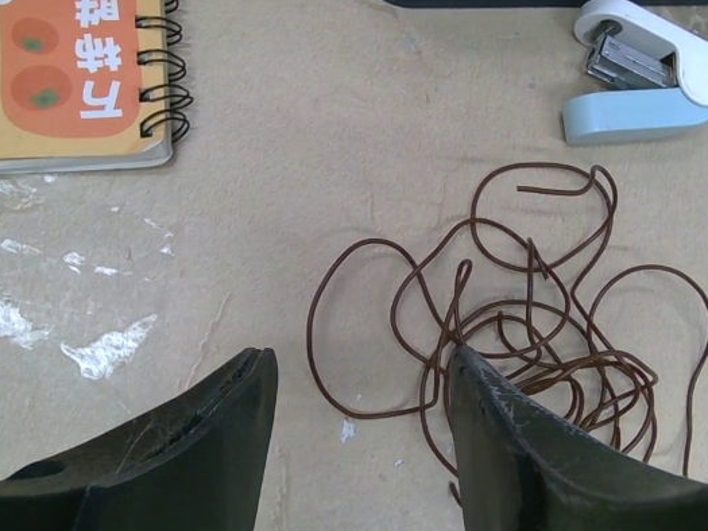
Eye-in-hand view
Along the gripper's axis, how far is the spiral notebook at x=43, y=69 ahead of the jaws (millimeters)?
92 mm.
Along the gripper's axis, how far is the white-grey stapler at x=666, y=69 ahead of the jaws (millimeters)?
132 mm.
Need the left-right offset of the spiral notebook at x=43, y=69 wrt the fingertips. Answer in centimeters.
10.6 cm to the left.
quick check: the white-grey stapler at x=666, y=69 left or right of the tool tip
Right.
